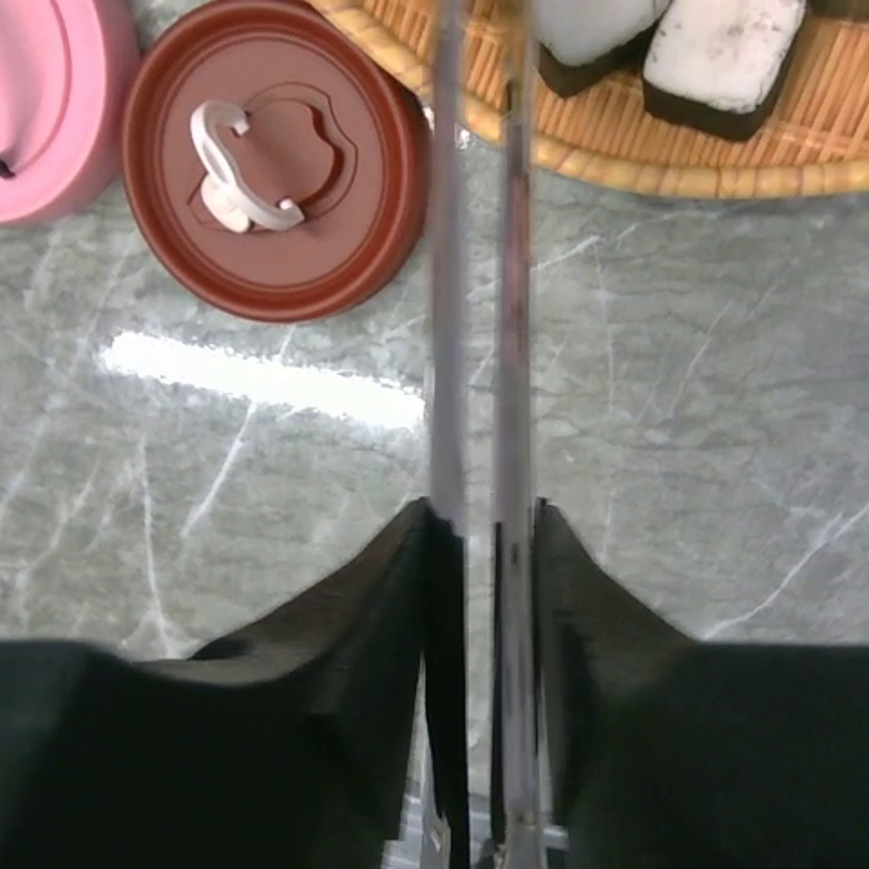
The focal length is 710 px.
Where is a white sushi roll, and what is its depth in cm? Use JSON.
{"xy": [717, 62], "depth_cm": 21.5}
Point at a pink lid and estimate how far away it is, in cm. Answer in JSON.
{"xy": [33, 73], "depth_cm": 25.9}
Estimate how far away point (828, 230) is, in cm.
25.9
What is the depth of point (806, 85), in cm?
23.0
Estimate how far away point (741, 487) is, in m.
0.288
